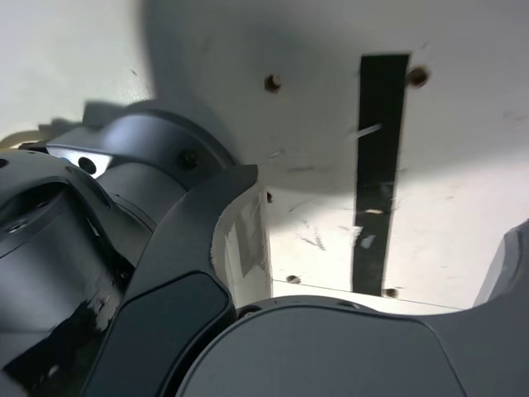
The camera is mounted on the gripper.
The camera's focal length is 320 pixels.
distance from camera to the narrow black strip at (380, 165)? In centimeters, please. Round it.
16 centimeters
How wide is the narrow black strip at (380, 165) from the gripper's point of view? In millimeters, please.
19 millimeters
